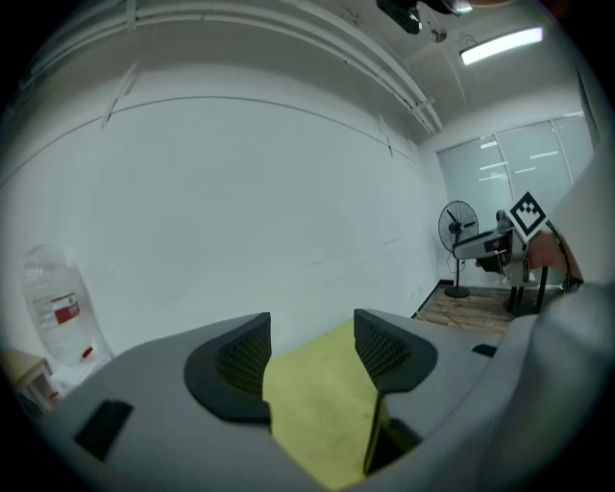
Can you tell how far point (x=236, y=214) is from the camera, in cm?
The camera is 61.0 cm from point (x=236, y=214).

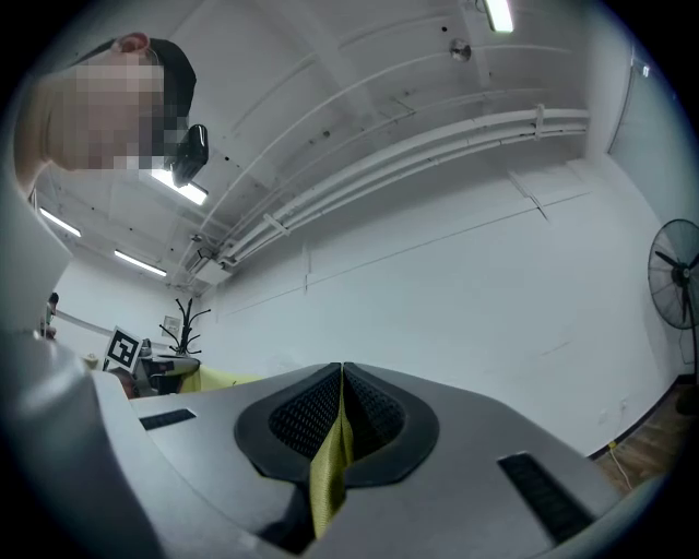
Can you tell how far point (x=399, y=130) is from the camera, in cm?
The camera is 147.4 cm from point (x=399, y=130).

